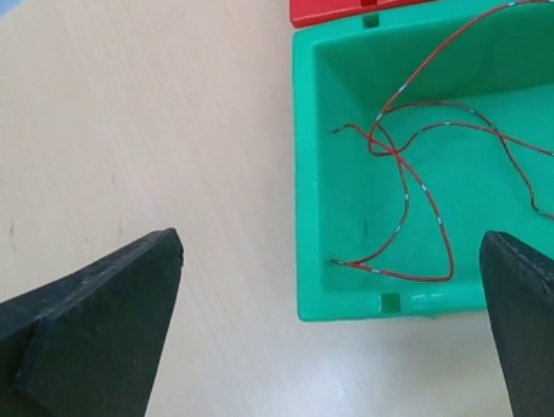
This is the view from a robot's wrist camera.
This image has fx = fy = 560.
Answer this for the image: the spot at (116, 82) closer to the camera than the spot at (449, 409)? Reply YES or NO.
NO

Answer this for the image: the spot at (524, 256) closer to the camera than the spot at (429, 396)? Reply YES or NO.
YES

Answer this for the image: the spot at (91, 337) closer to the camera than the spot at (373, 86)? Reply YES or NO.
YES

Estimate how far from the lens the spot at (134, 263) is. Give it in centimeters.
About 12.5 cm.

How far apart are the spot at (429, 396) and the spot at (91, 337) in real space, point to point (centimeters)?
roughly 19.3 cm

